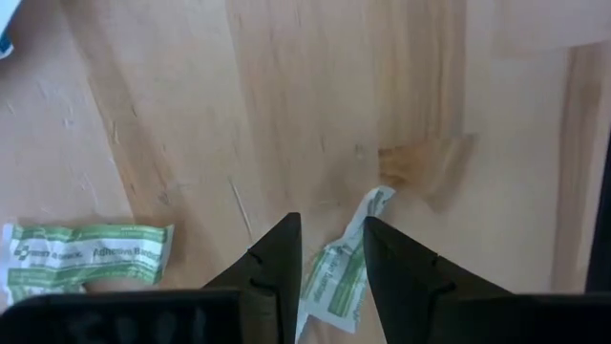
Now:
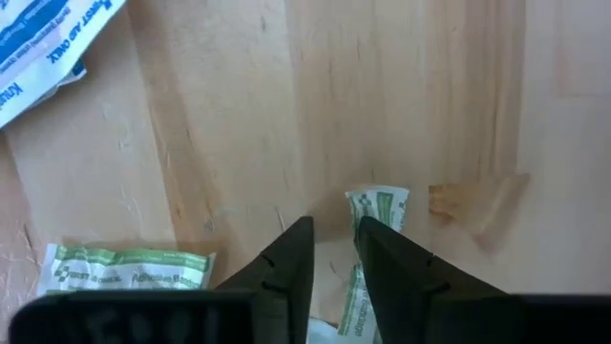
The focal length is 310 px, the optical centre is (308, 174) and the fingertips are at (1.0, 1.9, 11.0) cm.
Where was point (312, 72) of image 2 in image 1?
[253, 40]
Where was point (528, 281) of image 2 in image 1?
[477, 245]
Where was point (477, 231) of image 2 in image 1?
[429, 193]
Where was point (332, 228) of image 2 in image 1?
[285, 196]
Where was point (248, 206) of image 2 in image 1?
[201, 178]
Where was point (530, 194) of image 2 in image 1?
[477, 155]
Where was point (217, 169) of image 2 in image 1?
[166, 142]
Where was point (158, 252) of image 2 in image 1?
[115, 227]
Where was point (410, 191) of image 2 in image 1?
[361, 156]
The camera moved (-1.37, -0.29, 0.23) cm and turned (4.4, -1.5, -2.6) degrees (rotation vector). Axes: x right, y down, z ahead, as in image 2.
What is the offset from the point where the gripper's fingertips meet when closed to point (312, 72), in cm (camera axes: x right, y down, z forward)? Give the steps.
In image 1: (253, 40)
Lens distortion: small
With the camera's turn undone = (253, 40) rotated by (-4.4, 1.5, 2.6) degrees = (268, 66)
Shift in x = 268 − 312 = -44 px
Pixels from centre = 268 − 308 = -40 px
Depth = (focal length × move right − pixels from centre × move ahead) / shift = (310 × (-1.37) − (-40) × 0.23) / (-44) = (-424.7 − (-9.2)) / (-44) = -415.5 / (-44) = 9.4 cm
Right of the camera = (x − centre x) × depth / focal length = (312 − 308) × 9.4 / 310 = 0.1 cm
Down from the camera = (y − centre y) × depth / focal length = (72 − 174) × 9.4 / 310 = -3.1 cm
From the fingertips = (right, down, depth) − fingertips = (0.1, -3.1, 9.4) − (1.0, 1.9, 11.0) = (-0.9, -5.0, -1.6) cm
Between the fingers? no
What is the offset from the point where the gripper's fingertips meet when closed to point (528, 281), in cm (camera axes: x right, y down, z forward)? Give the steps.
In image 1: (477, 245)
Lens distortion: small
With the camera's turn undone = (477, 245) rotated by (-4.4, 1.5, 2.6) degrees = (487, 280)
Shift in x = 487 − 528 = -41 px
Pixels from centre = 487 − 308 = 179 px
Depth = (focal length × move right − pixels from centre × move ahead) / shift = (310 × (-1.37) − 179 × 0.23) / (-41) = (-424.7 − 41.17) / (-41) = -465.87 / (-41) = 11.4 cm
Right of the camera = (x − centre x) × depth / focal length = (528 − 308) × 11.4 / 310 = 8.1 cm
Down from the camera = (y − centre y) × depth / focal length = (281 − 174) × 11.4 / 310 = 3.9 cm
From the fingertips = (right, down, depth) − fingertips = (8.1, 3.9, 11.4) − (1.0, 1.9, 11.0) = (7.1, 2.0, 0.4) cm
Between the fingers? no
